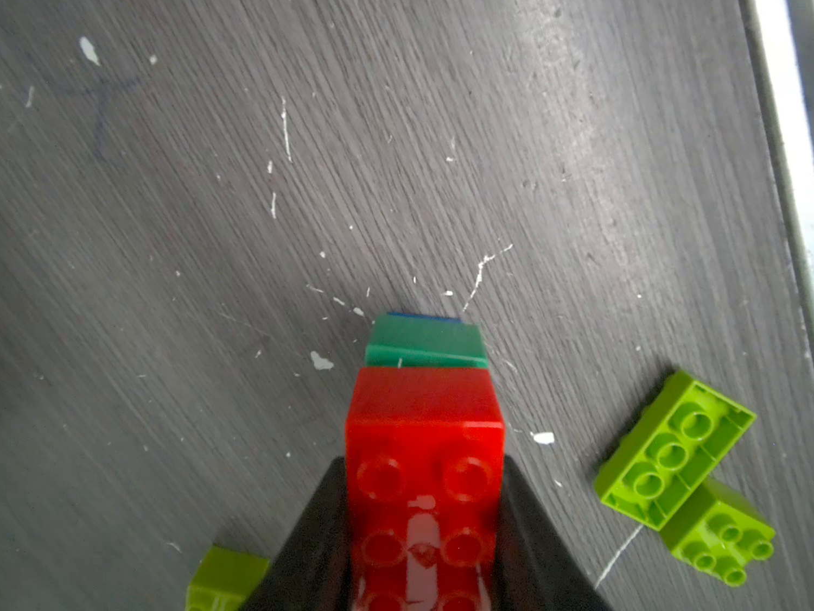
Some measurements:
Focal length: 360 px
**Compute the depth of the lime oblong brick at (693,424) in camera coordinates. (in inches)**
6.1 in.

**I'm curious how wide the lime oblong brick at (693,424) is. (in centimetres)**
3.6 cm.

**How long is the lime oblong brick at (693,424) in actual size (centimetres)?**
6.4 cm.

